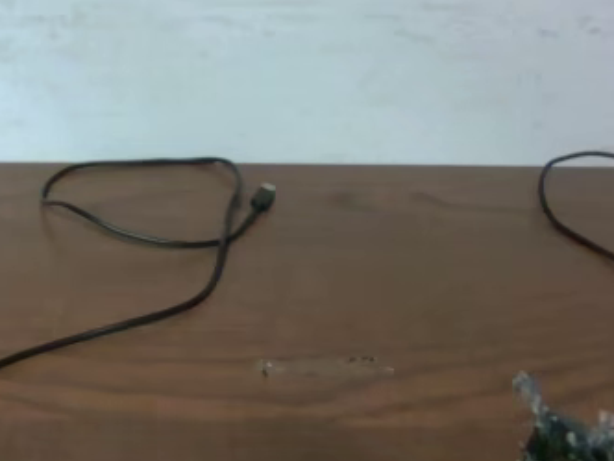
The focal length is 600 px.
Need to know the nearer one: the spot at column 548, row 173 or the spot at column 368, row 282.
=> spot at column 368, row 282
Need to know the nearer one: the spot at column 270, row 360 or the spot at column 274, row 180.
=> spot at column 270, row 360
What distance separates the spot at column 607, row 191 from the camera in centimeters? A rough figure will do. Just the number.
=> 61
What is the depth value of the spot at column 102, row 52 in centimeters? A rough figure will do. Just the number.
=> 55
